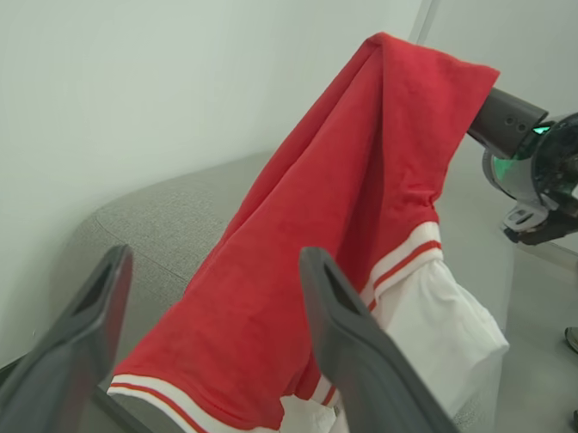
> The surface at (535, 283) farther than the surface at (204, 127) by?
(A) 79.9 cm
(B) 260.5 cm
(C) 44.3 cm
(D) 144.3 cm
A
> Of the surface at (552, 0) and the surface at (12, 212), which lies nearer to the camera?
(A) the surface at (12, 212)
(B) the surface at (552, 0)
A
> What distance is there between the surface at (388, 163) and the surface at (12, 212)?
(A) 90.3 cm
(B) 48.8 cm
B
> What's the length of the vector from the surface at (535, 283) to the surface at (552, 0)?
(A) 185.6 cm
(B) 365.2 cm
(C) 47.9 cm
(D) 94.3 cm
D
